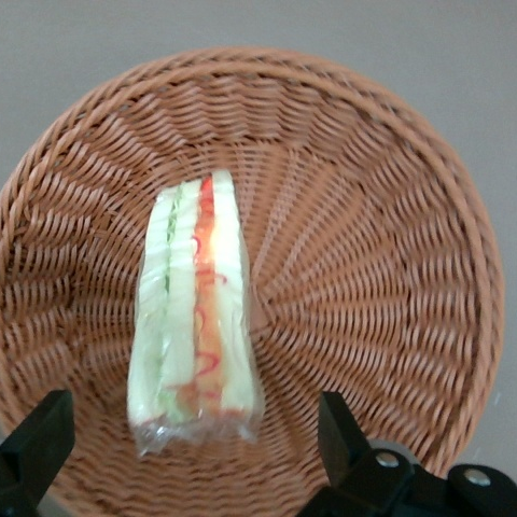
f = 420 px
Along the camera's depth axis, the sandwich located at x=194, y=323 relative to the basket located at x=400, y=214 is closer.
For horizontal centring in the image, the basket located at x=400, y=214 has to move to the left.
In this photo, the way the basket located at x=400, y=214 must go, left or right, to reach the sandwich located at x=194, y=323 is left.
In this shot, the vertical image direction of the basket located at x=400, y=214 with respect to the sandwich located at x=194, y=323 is up.
